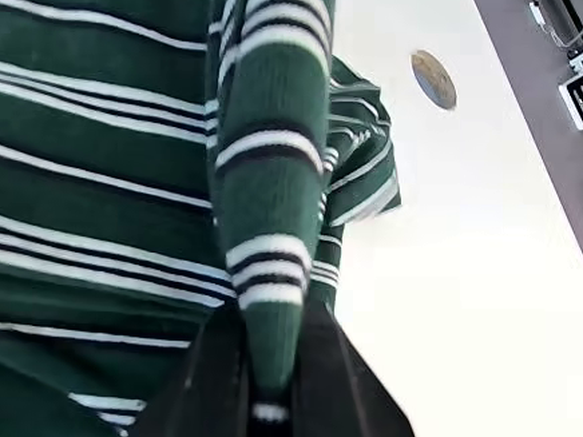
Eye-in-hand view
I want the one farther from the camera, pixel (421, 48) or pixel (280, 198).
pixel (421, 48)

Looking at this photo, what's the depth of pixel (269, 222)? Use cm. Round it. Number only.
7

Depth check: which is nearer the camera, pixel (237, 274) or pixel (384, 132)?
pixel (237, 274)

